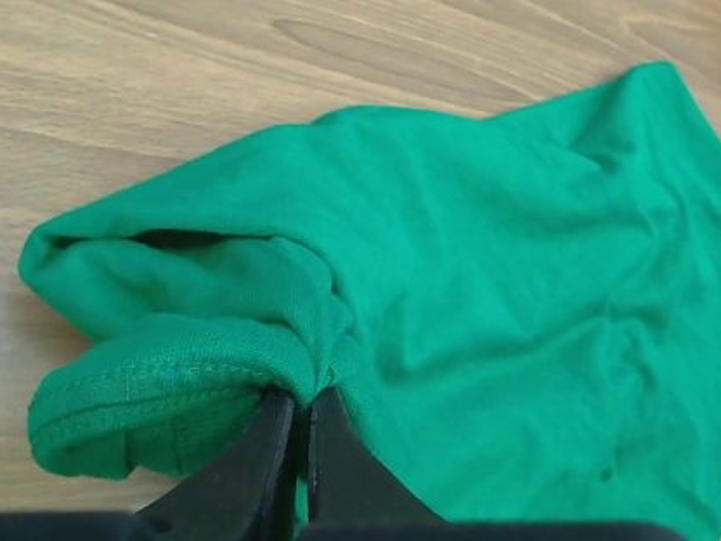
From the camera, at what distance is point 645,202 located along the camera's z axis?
39.1cm

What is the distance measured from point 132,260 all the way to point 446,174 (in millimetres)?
166

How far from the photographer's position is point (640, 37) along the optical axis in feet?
1.478

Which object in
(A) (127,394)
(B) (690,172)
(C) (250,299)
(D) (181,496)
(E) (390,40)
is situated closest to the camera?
(D) (181,496)

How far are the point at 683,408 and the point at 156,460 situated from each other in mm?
330

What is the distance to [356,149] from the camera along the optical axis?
0.962 feet

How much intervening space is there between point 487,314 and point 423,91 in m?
0.114

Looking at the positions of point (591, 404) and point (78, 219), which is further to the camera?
point (591, 404)

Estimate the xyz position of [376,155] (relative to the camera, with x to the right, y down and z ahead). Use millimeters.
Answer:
(7, -50, 300)

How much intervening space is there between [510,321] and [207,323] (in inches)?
8.29

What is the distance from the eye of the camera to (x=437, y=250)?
311mm

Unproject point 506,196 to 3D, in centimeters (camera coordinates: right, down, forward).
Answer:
(7.1, -3.6, 33.8)

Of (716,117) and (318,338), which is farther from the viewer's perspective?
(716,117)

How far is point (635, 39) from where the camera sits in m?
0.447

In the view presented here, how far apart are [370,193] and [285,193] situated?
2.14 inches

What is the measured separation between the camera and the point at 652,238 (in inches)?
15.34

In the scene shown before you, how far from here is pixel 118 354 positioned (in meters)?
0.137

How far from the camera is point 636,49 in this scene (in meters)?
0.445

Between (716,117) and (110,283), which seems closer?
(110,283)

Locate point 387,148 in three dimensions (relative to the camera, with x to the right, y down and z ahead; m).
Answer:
(0.011, -0.053, 0.303)

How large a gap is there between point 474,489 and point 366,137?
162mm

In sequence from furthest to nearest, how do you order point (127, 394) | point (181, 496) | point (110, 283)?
point (110, 283) → point (127, 394) → point (181, 496)

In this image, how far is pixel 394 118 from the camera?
30.9cm
